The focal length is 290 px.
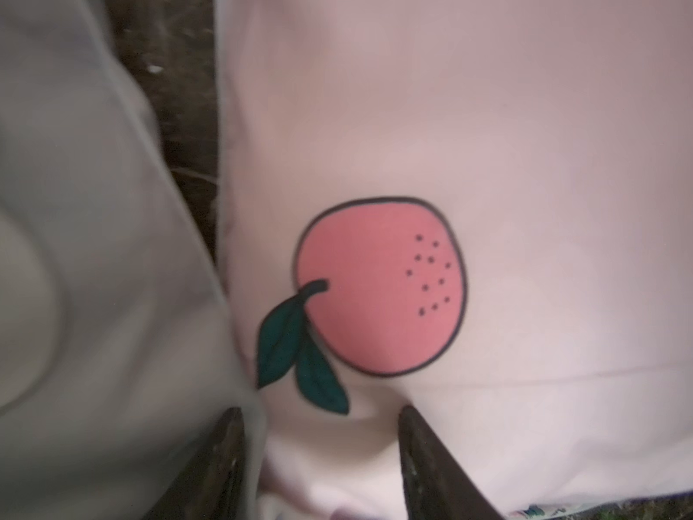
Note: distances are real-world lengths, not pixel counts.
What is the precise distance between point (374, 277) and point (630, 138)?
7.8 cm

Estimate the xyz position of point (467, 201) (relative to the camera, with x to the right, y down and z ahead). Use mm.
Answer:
(35, -16, 88)

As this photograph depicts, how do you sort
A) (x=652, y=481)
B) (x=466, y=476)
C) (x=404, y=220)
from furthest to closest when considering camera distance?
1. (x=652, y=481)
2. (x=404, y=220)
3. (x=466, y=476)

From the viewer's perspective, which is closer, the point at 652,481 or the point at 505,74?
the point at 505,74

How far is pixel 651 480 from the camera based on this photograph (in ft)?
0.382

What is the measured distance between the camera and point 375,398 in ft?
0.339

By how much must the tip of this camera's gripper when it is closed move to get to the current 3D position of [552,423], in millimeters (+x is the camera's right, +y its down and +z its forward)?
(76, 0, 7)

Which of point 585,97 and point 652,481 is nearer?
point 585,97

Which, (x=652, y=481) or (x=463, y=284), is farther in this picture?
(x=652, y=481)

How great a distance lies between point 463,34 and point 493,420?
111mm

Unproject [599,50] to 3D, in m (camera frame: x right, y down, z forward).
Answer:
(0.067, -0.052, 0.083)

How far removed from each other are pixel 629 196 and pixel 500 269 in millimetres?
38

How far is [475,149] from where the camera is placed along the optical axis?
0.086 meters

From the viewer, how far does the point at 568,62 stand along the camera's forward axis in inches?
3.28

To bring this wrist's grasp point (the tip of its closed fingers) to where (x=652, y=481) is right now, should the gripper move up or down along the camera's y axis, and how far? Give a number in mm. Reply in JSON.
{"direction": "down", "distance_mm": 25}

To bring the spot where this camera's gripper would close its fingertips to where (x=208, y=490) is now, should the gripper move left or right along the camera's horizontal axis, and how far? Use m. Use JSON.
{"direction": "left", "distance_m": 0.023}

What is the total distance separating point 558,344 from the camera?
9.5cm

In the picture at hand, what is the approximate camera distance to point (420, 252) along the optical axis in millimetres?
93

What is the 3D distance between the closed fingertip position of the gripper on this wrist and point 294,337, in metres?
0.027

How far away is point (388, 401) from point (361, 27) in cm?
11.0

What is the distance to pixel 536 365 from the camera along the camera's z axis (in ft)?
0.316

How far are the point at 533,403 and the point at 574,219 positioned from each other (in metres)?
0.055

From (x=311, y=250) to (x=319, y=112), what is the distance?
41 millimetres

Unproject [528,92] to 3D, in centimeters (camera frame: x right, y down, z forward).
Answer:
(4.9, -4.3, 8.4)

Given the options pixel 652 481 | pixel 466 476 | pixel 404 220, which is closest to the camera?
pixel 466 476

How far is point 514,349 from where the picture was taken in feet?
0.314

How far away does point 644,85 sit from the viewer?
0.085 meters
